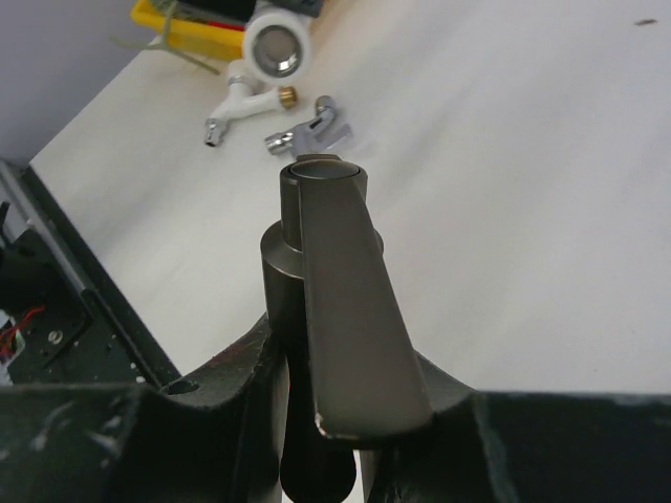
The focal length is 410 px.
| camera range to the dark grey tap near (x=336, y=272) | 0.071 m. |
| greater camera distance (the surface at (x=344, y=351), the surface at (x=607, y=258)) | The surface at (x=607, y=258). |
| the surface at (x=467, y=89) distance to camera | 0.391 m. |
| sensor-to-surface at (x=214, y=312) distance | 0.382 m. |
